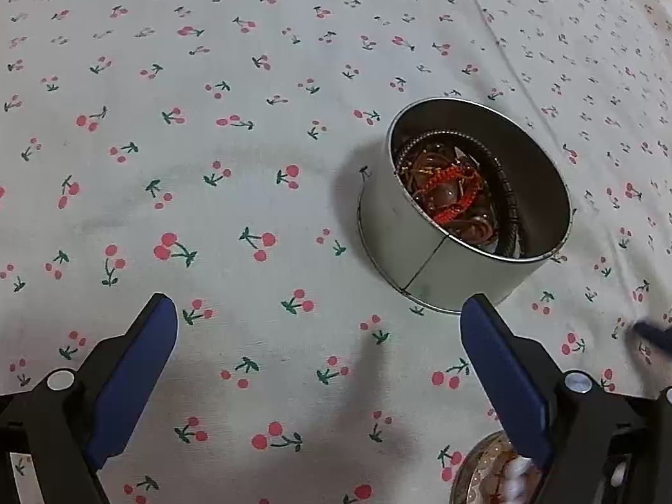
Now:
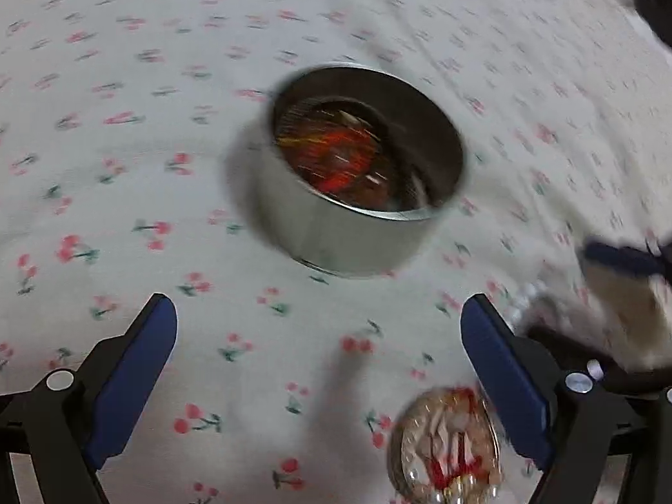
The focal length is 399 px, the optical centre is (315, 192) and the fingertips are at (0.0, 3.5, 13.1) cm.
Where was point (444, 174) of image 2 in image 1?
[538, 220]
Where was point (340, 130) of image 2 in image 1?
[452, 165]
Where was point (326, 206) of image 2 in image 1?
[443, 240]
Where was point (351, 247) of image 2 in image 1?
[451, 282]
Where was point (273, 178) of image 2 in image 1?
[385, 203]
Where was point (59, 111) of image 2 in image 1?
[165, 103]
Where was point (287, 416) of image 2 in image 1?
[368, 443]
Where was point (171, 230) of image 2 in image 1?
[277, 243]
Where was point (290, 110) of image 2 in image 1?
[405, 138]
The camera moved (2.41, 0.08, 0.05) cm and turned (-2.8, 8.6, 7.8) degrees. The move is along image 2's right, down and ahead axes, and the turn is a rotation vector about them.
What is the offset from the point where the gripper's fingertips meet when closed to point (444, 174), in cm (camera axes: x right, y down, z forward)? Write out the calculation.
Same point in image 1: (538, 220)
Lens distortion: too large to triangulate
Depth by eye ≈ 18.9 cm
Right of the camera ≈ 6.3 cm
Down from the camera ≈ -0.9 cm
Offset = (right, down, depth) - fingertips = (6.3, -0.9, 18.9) - (0.0, 3.5, 13.1) = (6.3, -4.4, 5.8) cm
Between the fingers? no
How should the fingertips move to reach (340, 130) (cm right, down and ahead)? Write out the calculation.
Same point in image 1: (452, 165)
Lens distortion: too large to triangulate
Depth by eye ≈ 19.6 cm
Right of the camera = (x - centre x) · depth / focal length = (340 - 315) · 19.6 / 399 = 1.2 cm
Down from the camera = (y - centre y) · depth / focal length = (130 - 192) · 19.6 / 399 = -3.0 cm
Offset = (right, down, depth) - fingertips = (1.2, -3.0, 19.6) - (0.0, 3.5, 13.1) = (1.2, -6.5, 6.5) cm
Between the fingers? no
